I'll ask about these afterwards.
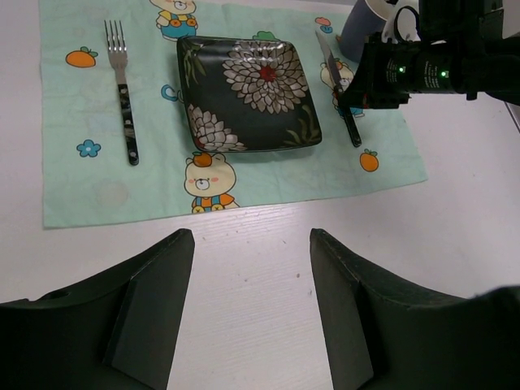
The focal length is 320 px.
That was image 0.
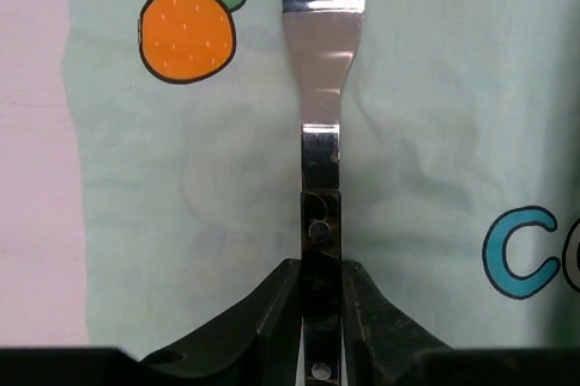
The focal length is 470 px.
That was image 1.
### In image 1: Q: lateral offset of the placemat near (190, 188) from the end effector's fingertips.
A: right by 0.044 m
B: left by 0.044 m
B

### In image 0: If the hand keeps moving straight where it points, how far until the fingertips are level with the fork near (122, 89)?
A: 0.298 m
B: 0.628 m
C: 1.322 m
A

